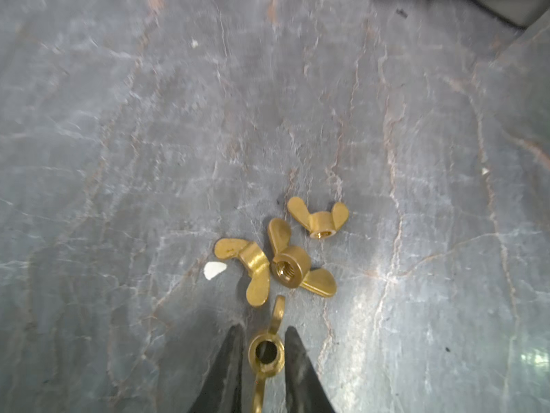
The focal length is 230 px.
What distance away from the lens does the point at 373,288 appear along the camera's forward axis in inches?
5.10

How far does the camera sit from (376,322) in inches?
4.89

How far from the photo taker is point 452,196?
156 mm

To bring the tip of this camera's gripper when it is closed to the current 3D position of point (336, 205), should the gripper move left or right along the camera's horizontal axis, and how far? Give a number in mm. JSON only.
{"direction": "right", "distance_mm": 41}

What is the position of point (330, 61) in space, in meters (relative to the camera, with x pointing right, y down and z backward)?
(0.044, -0.107, -0.183)

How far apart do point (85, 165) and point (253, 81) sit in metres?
0.121

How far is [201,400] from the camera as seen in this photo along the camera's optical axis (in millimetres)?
60

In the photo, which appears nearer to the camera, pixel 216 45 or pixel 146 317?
pixel 146 317

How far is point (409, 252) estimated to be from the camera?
139 millimetres

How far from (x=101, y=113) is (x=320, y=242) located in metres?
0.157

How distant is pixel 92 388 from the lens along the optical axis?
0.324 feet

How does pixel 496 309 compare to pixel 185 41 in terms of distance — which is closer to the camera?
pixel 496 309

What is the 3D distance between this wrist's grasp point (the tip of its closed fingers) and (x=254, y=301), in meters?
0.018

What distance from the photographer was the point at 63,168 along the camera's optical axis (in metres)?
0.128

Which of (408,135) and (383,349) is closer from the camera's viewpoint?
(383,349)

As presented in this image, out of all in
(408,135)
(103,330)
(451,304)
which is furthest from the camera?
(408,135)

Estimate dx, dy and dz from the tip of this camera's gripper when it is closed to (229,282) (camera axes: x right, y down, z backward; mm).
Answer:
(-19, -12, -25)

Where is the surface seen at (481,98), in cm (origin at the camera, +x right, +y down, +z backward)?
(16.2, -8.0, -19.0)

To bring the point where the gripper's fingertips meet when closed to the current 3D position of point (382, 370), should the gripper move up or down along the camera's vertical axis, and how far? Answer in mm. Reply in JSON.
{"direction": "down", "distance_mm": 26}

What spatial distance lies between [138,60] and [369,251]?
0.648ft

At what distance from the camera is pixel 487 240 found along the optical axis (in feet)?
0.489

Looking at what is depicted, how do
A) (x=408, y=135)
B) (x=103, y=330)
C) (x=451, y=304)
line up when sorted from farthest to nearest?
(x=408, y=135)
(x=451, y=304)
(x=103, y=330)

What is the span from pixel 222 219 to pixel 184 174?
0.036 meters

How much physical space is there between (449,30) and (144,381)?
33.0 cm

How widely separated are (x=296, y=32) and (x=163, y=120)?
0.421ft

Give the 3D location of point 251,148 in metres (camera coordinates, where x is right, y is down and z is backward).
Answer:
(-0.015, -0.035, -0.148)

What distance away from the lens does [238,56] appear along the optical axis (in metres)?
0.173
